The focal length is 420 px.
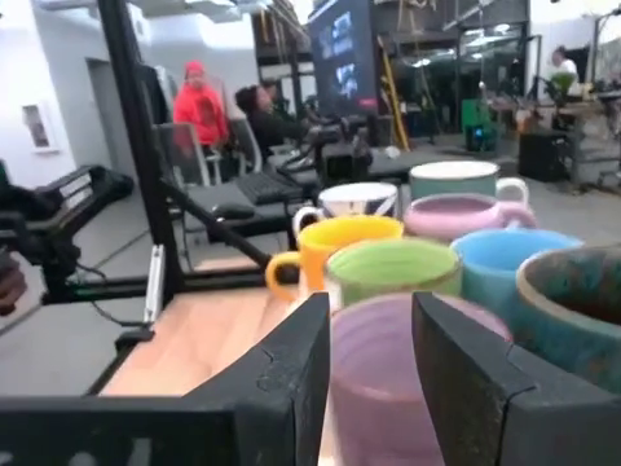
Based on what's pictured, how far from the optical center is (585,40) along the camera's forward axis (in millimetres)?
4645

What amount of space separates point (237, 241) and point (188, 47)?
5167 millimetres

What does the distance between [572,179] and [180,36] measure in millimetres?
4810

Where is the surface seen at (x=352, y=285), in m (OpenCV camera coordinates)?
(0.026, 0.032, 0.258)

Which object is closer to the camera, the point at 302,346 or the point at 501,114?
the point at 302,346

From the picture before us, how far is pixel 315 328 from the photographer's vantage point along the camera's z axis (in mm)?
83

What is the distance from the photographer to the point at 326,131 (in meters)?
0.70

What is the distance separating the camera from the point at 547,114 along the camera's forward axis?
4669 mm

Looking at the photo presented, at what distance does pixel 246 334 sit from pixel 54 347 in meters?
2.13

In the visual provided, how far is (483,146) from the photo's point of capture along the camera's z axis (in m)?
5.47

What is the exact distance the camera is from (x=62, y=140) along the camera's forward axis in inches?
189.37

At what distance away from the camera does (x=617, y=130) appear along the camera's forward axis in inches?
165.27

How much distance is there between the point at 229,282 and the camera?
0.87m

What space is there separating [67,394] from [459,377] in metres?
2.26

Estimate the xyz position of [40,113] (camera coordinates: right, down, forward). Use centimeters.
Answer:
(-289.4, -128.7, 470.9)

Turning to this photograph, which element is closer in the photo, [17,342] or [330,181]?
[330,181]

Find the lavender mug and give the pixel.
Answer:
(371, 369)

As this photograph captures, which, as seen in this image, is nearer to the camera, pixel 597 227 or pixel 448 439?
pixel 448 439
